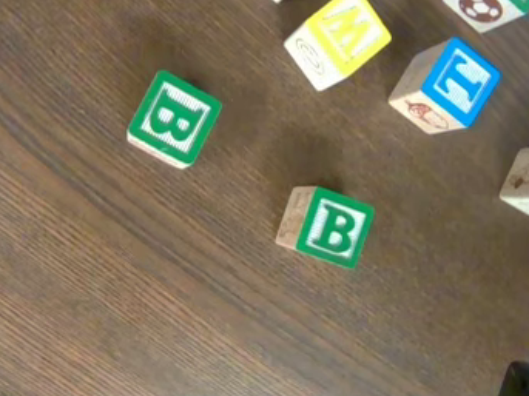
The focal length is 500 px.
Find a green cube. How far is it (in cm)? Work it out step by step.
Position in the image: (179, 110)
Opposite edges: (156, 157), (191, 86)
Size in the image = sqrt((191 - 156)^2 + (157 - 86)^2) = 79 px
Real size ≈ 3.2 cm
Distance = focal length * real size / size in the image = 500 * 3.2 / 79 = 20.3 cm
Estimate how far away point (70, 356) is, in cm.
23.5
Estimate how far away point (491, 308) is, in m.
0.27
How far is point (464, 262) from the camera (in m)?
0.27
